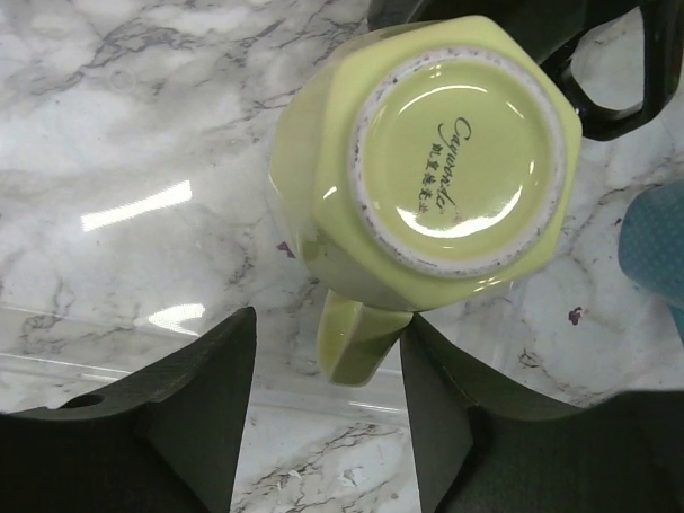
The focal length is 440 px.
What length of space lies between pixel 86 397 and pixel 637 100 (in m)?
0.26

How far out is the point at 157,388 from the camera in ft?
0.27

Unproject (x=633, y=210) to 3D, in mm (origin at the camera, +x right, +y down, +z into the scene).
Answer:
(147, -23, 219)

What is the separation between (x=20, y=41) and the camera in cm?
17.4

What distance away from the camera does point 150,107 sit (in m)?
0.18

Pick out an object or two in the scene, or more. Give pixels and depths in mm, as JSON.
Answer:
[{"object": "yellow-green mug", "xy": [456, 146], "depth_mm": 92}, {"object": "black mug", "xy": [614, 67], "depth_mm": 212}]

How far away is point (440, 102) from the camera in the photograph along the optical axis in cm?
9.0

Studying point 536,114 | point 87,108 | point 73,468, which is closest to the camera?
point 73,468

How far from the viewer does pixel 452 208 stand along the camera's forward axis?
0.09 m

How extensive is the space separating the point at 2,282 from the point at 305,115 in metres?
0.17

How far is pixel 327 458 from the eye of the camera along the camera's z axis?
8.54 inches

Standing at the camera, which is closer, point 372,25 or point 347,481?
point 372,25

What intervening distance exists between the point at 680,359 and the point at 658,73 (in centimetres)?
17.7

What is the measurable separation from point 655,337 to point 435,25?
230mm

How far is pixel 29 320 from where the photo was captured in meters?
0.19

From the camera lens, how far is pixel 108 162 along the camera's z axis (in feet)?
0.60

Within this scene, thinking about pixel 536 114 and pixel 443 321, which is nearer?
pixel 536 114

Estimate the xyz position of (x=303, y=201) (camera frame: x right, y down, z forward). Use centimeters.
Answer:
(-0.8, -1.2, 9.5)
